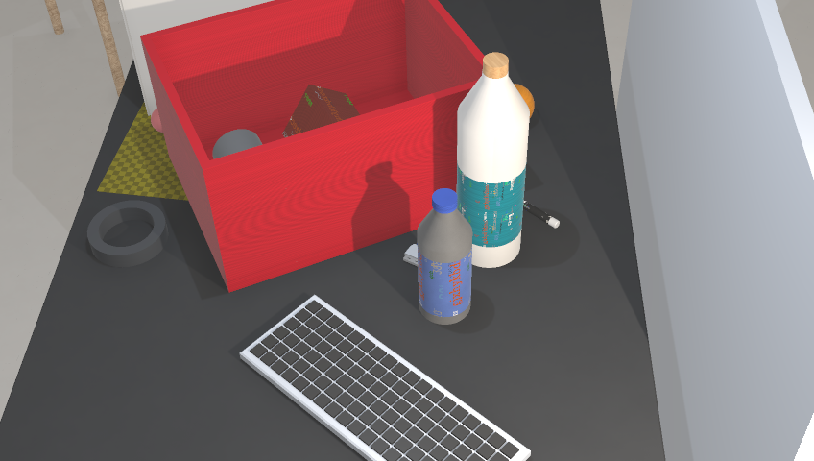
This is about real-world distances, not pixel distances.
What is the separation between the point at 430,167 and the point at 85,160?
5.028 feet

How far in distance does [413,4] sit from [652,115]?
1.569 ft

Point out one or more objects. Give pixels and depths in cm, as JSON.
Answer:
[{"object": "keyboard", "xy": [371, 392], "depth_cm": 129.9}]

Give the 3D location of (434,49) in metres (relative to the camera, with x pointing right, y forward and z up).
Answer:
(0.039, 1.552, 0.260)

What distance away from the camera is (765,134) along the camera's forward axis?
1.127 meters

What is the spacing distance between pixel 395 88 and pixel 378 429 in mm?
643

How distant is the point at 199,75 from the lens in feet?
5.050

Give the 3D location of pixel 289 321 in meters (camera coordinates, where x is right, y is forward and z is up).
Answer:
(-0.150, 1.376, -0.115)

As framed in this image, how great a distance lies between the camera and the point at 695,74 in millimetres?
1470

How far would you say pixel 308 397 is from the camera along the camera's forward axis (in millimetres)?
1292

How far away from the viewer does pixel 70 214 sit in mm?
2582

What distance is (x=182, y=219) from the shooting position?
5.033 feet

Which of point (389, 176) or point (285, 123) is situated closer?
point (389, 176)

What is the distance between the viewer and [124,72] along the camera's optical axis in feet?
9.743

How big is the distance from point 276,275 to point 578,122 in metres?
0.536

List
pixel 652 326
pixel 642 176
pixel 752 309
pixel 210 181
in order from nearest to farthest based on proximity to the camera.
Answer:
pixel 752 309 < pixel 210 181 < pixel 652 326 < pixel 642 176

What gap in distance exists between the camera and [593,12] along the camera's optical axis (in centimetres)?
186.4

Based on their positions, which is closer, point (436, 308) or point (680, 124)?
point (436, 308)
